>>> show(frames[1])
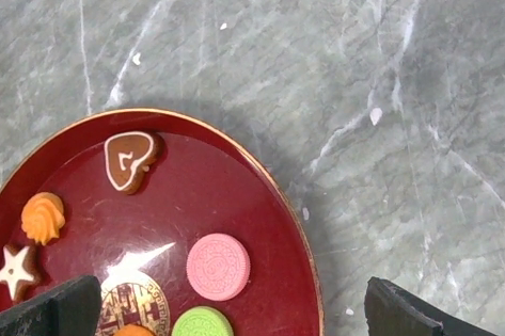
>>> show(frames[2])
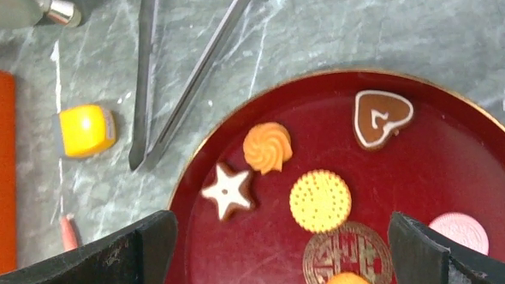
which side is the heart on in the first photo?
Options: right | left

left

